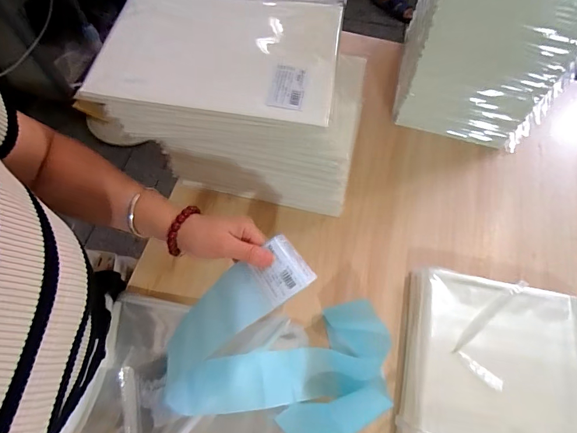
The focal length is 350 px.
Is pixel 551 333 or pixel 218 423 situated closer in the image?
pixel 218 423

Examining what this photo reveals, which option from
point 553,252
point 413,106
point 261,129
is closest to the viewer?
point 261,129

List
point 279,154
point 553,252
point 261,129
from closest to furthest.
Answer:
point 261,129, point 279,154, point 553,252

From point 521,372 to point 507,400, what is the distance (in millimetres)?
41

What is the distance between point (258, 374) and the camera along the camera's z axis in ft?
1.429

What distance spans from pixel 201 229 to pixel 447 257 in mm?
380

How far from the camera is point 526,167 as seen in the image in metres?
0.619

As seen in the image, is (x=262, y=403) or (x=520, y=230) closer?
(x=262, y=403)

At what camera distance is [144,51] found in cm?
39.2

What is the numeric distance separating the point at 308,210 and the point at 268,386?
26.2cm

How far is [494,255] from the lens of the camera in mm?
549

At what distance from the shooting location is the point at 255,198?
1.880 feet

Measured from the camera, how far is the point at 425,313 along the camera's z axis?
1.605ft

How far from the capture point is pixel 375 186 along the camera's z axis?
59.7 cm

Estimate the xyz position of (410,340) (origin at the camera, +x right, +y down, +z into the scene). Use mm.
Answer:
(165, 168, 486)

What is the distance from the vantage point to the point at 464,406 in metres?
0.441

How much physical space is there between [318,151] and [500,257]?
33.8 centimetres

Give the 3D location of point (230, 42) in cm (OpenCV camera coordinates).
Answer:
(-6.9, -20.5, 40.2)

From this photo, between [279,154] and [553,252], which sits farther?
[553,252]

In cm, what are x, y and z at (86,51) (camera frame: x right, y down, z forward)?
(-97.1, -79.3, 161.8)

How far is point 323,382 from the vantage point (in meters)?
0.451

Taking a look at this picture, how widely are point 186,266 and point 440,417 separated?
1.319 feet

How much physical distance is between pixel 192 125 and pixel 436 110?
0.451 meters
